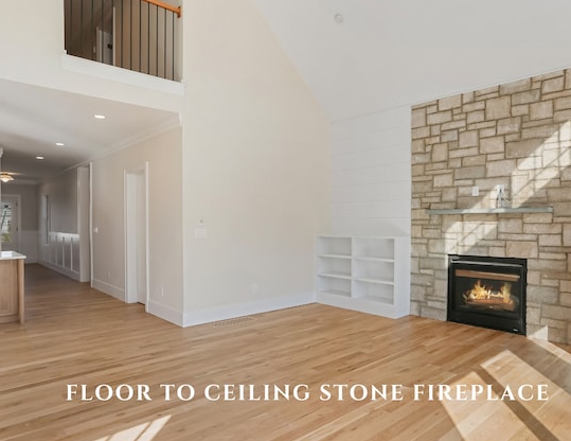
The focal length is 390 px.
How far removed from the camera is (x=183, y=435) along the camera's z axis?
2.43 meters

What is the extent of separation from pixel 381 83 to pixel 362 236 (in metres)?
2.25

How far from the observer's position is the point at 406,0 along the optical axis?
14.8 feet

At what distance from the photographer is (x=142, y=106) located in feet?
15.2

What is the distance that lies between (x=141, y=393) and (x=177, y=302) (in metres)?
2.12

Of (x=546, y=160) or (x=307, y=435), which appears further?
(x=546, y=160)

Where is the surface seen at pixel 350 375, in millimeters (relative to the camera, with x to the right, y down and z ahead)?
(554, 1323, 3314)

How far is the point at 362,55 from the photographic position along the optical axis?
5.51 meters

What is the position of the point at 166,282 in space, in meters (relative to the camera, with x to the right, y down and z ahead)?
(-1.58, 0.83, 5.36)

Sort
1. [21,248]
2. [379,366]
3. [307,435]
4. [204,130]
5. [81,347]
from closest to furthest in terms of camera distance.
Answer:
[307,435] → [379,366] → [81,347] → [204,130] → [21,248]

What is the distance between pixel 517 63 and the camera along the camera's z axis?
446 cm

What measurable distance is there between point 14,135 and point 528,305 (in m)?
7.54

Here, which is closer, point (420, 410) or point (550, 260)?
point (420, 410)

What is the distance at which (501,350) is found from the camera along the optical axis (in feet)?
12.9

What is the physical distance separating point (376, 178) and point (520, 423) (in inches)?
164

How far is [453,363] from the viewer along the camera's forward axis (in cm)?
358

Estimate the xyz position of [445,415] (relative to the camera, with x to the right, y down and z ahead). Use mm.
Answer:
(1081, 1312, 2584)

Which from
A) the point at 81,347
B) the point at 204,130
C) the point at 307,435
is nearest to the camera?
the point at 307,435

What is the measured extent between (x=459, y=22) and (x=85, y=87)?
416 cm

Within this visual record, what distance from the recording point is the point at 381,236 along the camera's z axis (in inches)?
223

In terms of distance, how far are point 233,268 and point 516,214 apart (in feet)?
12.1

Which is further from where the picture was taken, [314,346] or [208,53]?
[208,53]

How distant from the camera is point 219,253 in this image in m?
5.36
